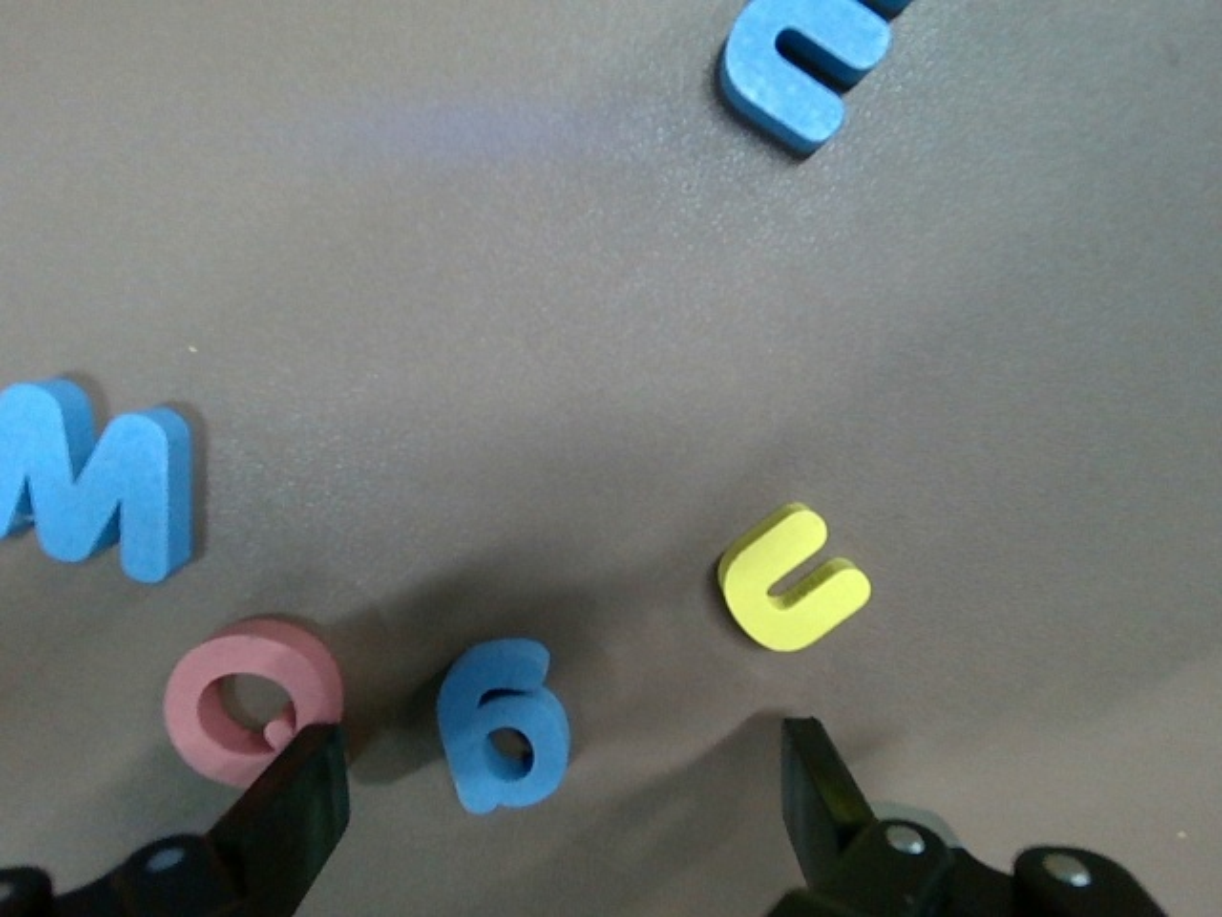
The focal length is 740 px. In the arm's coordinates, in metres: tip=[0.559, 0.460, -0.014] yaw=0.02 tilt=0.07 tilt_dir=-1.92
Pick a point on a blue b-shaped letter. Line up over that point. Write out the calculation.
Blue b-shaped letter: pixel (493, 688)
Where the gripper would land: (566, 730)
Error right in the image ≈ -0.013 m
Error up in the image ≈ 0.018 m
Image right, in the arm's axes = (cos(yaw), sin(yaw)) = (cos(0.02), sin(0.02)) = (1.000, 0.020)
Image up, in the arm's axes = (-sin(yaw), cos(yaw)) = (-0.020, 1.000)
Move = error right · image right + error up · image up = -0.013 · (1.000, 0.020) + 0.018 · (-0.020, 1.000) = (-0.013, 0.018) m
Goal = tip + move = (0.559, 0.460) + (-0.013, 0.018) = (0.546, 0.478) m
Length of the move = √((-0.013)² + 0.018²) = 0.022 m
Lined up already (within 0.02 m)? 0.022 ≥ 0.02, so no
